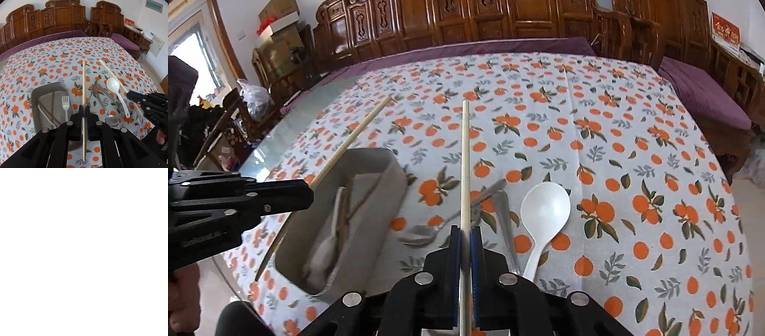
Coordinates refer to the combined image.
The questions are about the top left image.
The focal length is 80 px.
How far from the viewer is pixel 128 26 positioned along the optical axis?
113.5cm

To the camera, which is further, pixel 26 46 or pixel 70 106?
pixel 26 46

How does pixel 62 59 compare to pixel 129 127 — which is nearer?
pixel 129 127

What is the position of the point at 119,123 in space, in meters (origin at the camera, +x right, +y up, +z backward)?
(0.123, -0.137, -0.232)

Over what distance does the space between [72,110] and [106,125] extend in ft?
0.638

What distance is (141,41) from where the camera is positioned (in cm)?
92.2

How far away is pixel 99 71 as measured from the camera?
372 mm

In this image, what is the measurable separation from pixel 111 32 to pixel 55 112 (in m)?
0.907

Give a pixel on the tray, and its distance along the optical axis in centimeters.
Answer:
(35, 93), 23.1 centimeters

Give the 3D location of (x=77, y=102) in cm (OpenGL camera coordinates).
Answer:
(-2.2, -6.3, -27.2)

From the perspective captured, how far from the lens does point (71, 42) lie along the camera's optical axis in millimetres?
546

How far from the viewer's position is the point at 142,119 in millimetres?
238

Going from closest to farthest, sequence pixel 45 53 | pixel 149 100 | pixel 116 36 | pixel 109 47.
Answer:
pixel 149 100 < pixel 45 53 < pixel 109 47 < pixel 116 36

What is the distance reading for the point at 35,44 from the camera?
2.575ft

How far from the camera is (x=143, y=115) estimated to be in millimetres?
110

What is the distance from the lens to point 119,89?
0.318 m

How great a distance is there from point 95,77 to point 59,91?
6.46 inches

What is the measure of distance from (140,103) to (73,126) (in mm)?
143
